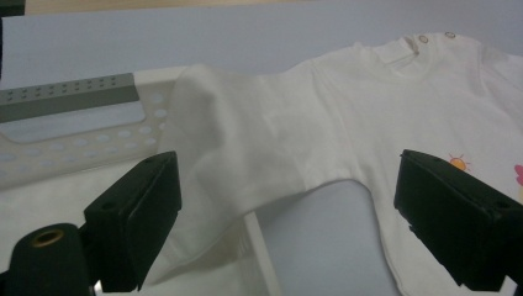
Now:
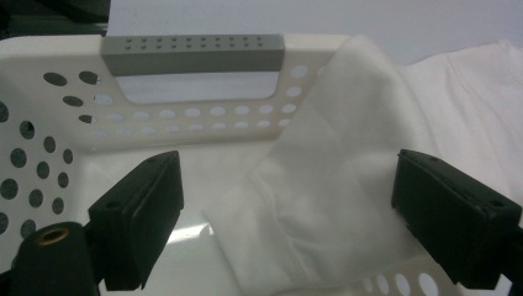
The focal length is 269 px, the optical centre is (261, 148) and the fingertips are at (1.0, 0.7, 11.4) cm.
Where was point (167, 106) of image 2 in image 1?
[53, 141]
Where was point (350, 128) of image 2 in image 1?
[196, 137]
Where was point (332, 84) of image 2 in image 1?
[181, 104]
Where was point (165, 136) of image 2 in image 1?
[63, 165]
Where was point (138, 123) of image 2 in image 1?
[32, 159]
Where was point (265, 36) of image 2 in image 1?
[119, 76]
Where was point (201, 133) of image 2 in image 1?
[96, 158]
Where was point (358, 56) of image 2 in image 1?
[191, 81]
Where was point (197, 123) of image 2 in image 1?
[89, 150]
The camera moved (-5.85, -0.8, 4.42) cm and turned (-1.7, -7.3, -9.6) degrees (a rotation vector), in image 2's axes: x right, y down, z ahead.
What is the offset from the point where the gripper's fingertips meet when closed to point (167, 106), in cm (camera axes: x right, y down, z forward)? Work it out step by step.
In image 1: (53, 141)
Lens distortion: small
With the camera's turn undone = (53, 141) rotated by (1.7, 7.3, 9.6) degrees = (107, 105)
Parallax in x = 107 - 167 = -60 px
Pixels from centre = 107 - 261 = -154 px
Depth = (focal length * move right - pixels from centre * move ahead) / parallax = (269 * (-5.85) - (-154) * 4.42) / (-60) = (-1573.65 - (-680.68)) / (-60) = -892.97 / (-60) = 14.9 cm
Right of the camera = (x - centre x) * depth / focal length = (167 - 261) * 14.9 / 269 = -5.2 cm
Down from the camera = (y - centre y) * depth / focal length = (106 - 148) * 14.9 / 269 = -2.3 cm
Offset = (right, down, depth) - fingertips = (-5.2, -2.3, 14.9) - (1.0, 0.7, 11.4) = (-6.2, -3.0, 3.5) cm
Between the fingers? no
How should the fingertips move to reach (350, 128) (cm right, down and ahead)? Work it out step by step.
In image 1: (196, 137)
Lens distortion: small
With the camera's turn undone = (196, 137) rotated by (1.7, 7.3, 9.6) degrees = (234, 122)
Parallax in x = 234 - 350 = -116 px
Pixels from centre = 234 - 261 = -27 px
Depth = (focal length * move right - pixels from centre * move ahead) / parallax = (269 * (-5.85) - (-27) * 4.42) / (-116) = (-1573.65 - (-119.34)) / (-116) = -1454.31 / (-116) = 12.5 cm
Right of the camera = (x - centre x) * depth / focal length = (350 - 261) * 12.5 / 269 = 4.1 cm
Down from the camera = (y - centre y) * depth / focal length = (128 - 148) * 12.5 / 269 = -0.9 cm
Offset = (right, down, depth) - fingertips = (4.1, -0.9, 12.5) - (1.0, 0.7, 11.4) = (3.1, -1.6, 1.1) cm
Between the fingers? no
